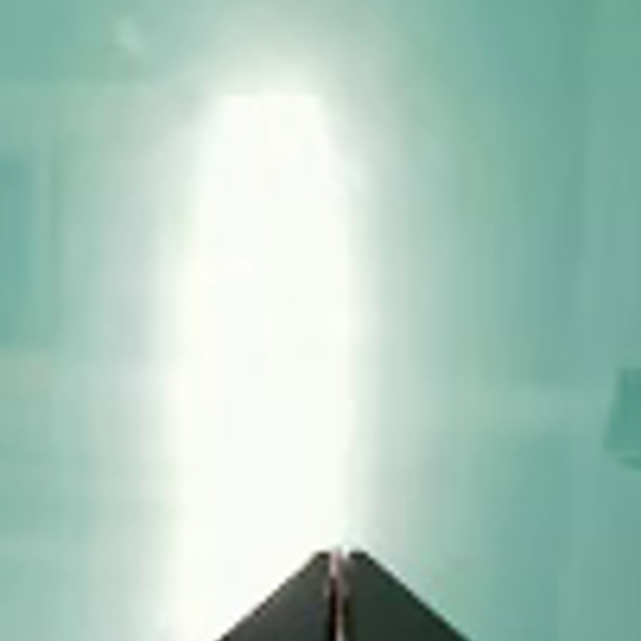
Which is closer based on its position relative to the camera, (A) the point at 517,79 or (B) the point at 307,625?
(B) the point at 307,625

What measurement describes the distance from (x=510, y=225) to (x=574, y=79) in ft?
0.121

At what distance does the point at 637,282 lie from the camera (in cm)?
34.4

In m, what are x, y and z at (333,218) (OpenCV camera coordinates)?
(0.003, -0.025, 0.357)

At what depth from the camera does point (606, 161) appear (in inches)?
13.54

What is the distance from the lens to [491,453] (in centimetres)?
35.6

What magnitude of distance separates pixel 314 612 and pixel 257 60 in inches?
9.17

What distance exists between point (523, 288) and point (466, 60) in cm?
5.6

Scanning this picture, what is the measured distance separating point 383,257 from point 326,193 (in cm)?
2.1

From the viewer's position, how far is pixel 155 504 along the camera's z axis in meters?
0.369

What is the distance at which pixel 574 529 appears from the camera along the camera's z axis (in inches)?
13.83

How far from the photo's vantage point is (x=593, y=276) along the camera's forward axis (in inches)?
13.63

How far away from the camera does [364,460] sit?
0.357 m

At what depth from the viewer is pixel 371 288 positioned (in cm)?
35.5

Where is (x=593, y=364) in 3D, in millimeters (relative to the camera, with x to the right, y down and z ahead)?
(65, 11, 348)

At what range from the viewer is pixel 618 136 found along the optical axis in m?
0.343

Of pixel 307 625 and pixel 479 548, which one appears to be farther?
pixel 479 548

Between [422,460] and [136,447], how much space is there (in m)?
0.074

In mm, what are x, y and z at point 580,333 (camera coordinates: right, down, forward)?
(62, 3, 348)

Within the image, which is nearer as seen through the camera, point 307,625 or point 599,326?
point 307,625

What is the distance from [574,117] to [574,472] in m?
0.084
